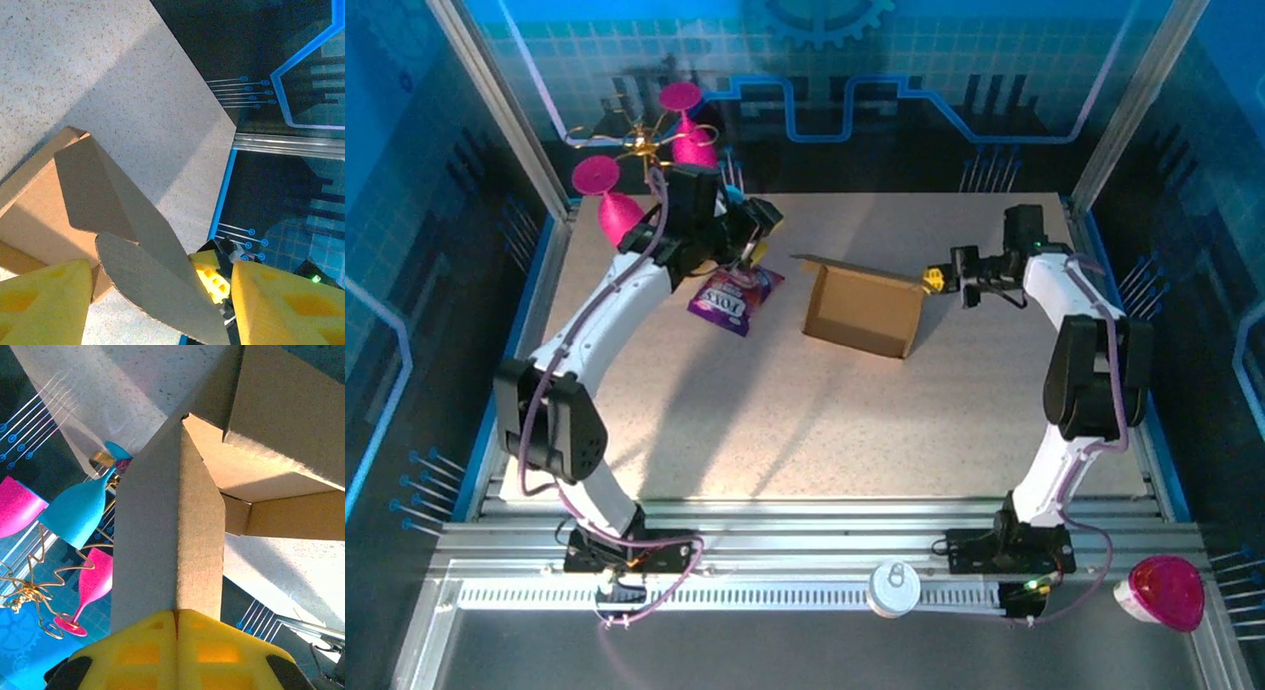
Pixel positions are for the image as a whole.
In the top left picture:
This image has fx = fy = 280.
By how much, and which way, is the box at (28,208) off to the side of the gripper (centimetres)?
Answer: left 15 centimeters
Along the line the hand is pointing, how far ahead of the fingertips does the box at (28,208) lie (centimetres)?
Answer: about 19 centimeters
